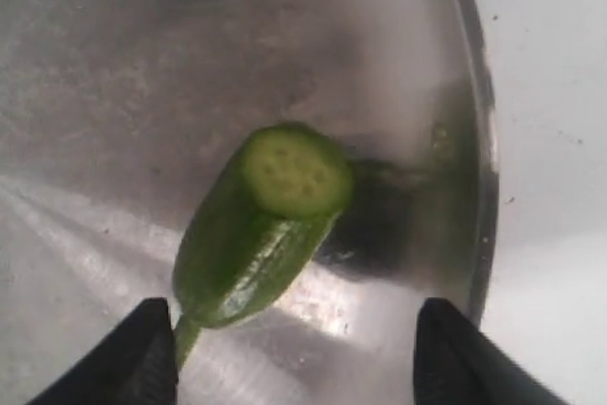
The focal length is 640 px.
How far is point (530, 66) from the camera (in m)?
0.131
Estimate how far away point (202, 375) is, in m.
0.164
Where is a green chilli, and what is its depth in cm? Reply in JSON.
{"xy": [264, 222], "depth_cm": 13.6}
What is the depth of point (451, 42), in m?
0.132
